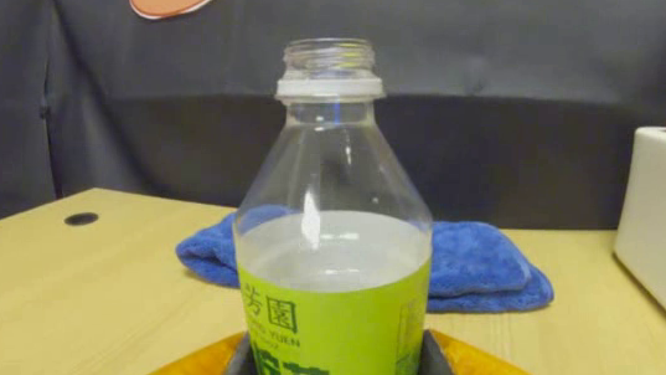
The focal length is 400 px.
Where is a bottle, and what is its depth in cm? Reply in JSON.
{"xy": [331, 217], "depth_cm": 10.3}
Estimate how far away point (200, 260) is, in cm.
35.6
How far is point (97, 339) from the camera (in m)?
0.24
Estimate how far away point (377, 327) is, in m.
0.10
